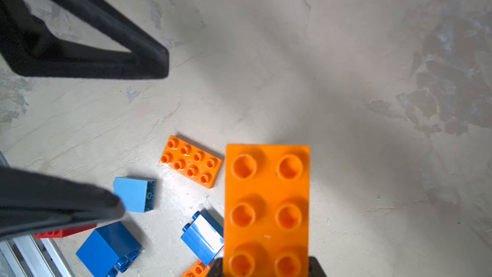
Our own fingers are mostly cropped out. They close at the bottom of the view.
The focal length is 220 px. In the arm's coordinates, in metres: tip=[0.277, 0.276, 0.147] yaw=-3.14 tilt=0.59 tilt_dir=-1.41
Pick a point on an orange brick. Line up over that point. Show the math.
Orange brick: pixel (266, 171)
Where the gripper would land: (265, 274)
Gap right in the picture ≈ 0.001 m
Gap up in the picture ≈ 0.041 m
Picture right, in the arm's axes = (cos(yaw), sin(yaw)) = (cos(-3.14), sin(-3.14)) = (-1.000, -0.002)
Picture up, in the arm's axes = (-sin(yaw), cos(yaw)) = (0.002, -1.000)
Move = gap right × picture right + gap up × picture up = 0.001 × (-1.000, -0.002) + 0.041 × (0.002, -1.000) = (-0.001, -0.041) m
Target = tip + move = (0.277, 0.276) + (-0.001, -0.041) = (0.276, 0.235) m
Distance to move = √((-0.001)² + (-0.041)²) = 0.041 m
Lined up to begin with (within 0.02 m)? 0.041 ≥ 0.02, so no
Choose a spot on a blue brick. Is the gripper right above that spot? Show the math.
Blue brick: pixel (110, 249)
Where the gripper would land: (265, 274)
Gap right in the picture ≈ -0.166 m
Gap up in the picture ≈ -0.028 m (measured in the arm's xy plane; from this camera angle, the point appears above the landing spot)
Picture right, in the arm's axes = (cos(yaw), sin(yaw)) = (cos(-3.14), sin(-3.14)) = (-1.000, -0.002)
Picture up, in the arm's axes = (-sin(yaw), cos(yaw)) = (0.002, -1.000)
Move = gap right × picture right + gap up × picture up = -0.166 × (-1.000, -0.002) + (-0.028) × (0.002, -1.000) = (0.166, 0.028) m
Target = tip + move = (0.277, 0.276) + (0.166, 0.028) = (0.443, 0.304) m
Distance to move = √(0.166² + 0.028²) = 0.168 m
Lined up (within 0.02 m)? 0.168 ≥ 0.02, so no
